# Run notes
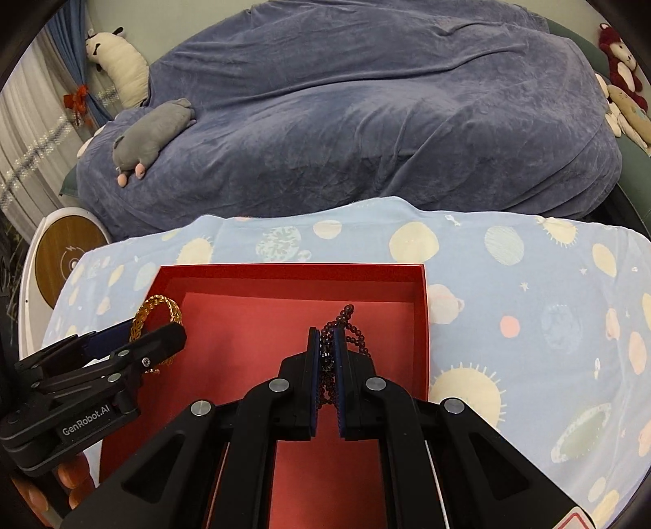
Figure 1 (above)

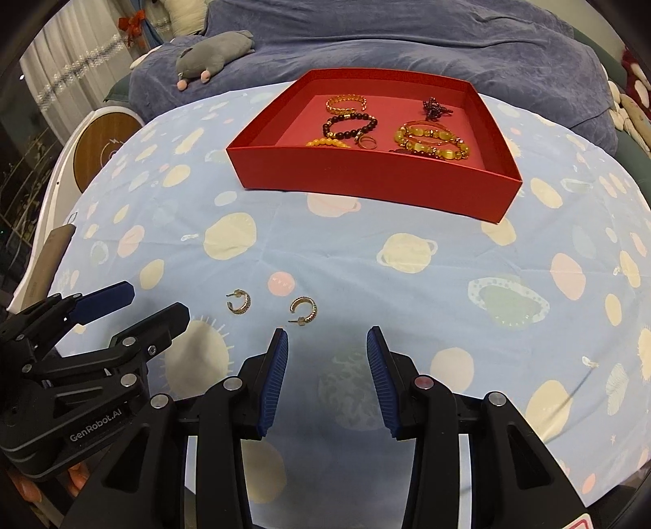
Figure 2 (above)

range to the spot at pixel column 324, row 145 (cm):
25.0
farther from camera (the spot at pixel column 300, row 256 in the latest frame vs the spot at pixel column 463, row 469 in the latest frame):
spot at pixel column 300, row 256 in the latest frame
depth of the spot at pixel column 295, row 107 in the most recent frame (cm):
28.3
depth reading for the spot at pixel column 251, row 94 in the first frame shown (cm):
82.4
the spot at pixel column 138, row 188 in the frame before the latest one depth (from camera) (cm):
72.1
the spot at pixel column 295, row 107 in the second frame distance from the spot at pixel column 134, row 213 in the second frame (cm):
25.7
